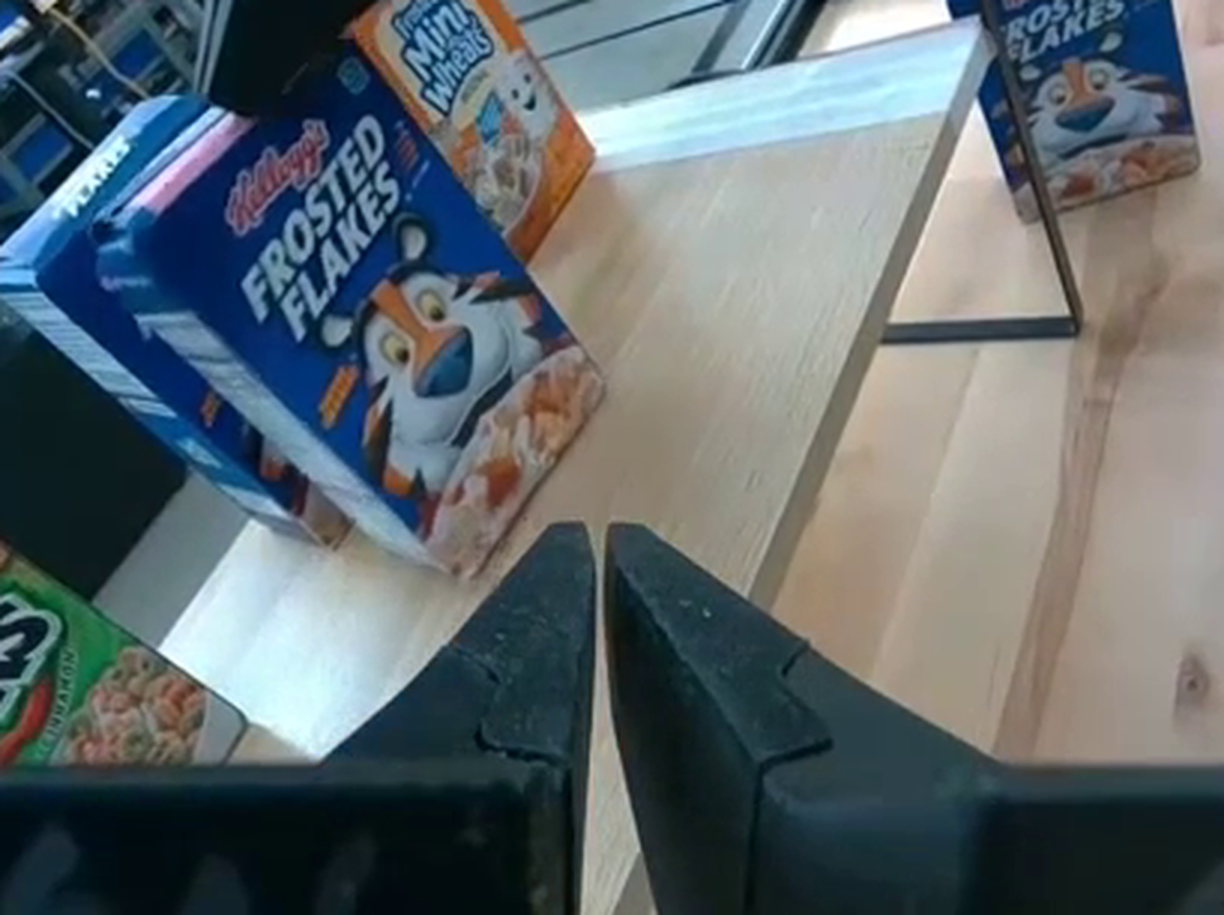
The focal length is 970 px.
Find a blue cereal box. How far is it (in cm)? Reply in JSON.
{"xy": [309, 261], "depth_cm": 21.8}
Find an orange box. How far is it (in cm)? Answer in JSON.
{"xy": [444, 40], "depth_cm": 32.8}
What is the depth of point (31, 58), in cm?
286.0
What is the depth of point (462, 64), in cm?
33.3
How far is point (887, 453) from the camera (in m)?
0.398
